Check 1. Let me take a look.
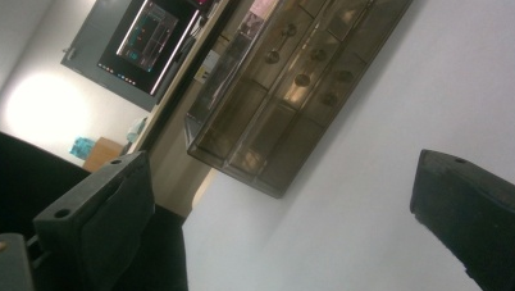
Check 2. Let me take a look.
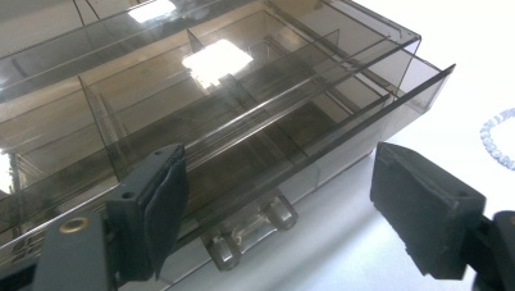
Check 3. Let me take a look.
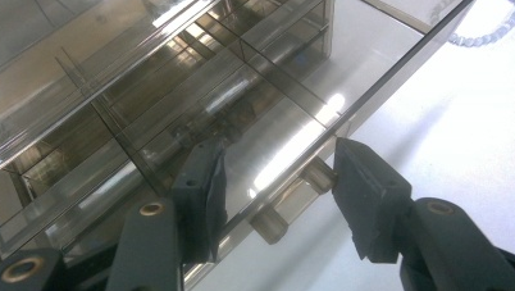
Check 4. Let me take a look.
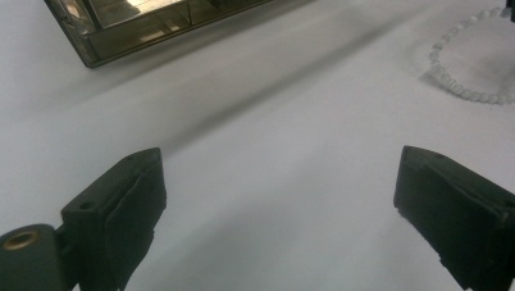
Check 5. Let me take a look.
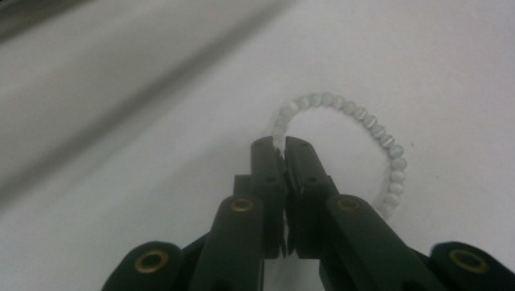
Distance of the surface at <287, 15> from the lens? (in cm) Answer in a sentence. It's about 15.2 cm away.
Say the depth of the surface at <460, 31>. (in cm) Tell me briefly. Close to 16.3 cm.
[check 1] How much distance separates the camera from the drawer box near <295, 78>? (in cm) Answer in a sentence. The depth is 24.4 cm.
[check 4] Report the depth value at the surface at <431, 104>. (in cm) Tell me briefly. Close to 18.8 cm.
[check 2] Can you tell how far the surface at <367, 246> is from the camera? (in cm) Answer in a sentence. The depth is 18.0 cm.
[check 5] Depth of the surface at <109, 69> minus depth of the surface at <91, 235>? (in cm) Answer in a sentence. My estimate is 2.4 cm.
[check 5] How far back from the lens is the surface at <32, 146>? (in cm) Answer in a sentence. The surface at <32, 146> sits about 11.3 cm away.
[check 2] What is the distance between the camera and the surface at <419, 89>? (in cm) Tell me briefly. Roughly 12.2 cm from the viewpoint.
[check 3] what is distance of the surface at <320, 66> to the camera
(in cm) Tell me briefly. 22.4 cm.
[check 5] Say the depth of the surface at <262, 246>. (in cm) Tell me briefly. Close to 5.6 cm.
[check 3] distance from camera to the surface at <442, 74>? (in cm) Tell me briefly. Maybe 20.5 cm.
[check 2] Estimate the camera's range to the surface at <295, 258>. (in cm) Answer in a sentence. I'd estimate 17.9 cm.
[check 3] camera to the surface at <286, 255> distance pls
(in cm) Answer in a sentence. That's 16.8 cm.
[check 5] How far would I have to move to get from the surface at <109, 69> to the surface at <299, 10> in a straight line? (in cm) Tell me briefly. approx 10.3 cm
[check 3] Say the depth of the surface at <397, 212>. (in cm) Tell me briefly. 7.0 cm or so.
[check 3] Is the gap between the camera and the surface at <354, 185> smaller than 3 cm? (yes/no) No
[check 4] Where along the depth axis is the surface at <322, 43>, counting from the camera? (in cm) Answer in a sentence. The surface at <322, 43> sits about 21.9 cm away.
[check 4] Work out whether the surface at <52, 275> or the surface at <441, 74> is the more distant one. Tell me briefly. Looks like the surface at <441, 74>.
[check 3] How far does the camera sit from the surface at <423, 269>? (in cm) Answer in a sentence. I'd say 6.4 cm.
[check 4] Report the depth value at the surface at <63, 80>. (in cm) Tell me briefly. Maybe 18.4 cm.
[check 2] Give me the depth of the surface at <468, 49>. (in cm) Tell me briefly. About 27.9 cm.
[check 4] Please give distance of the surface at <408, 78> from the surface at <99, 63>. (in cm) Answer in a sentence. My estimate is 22.0 cm.
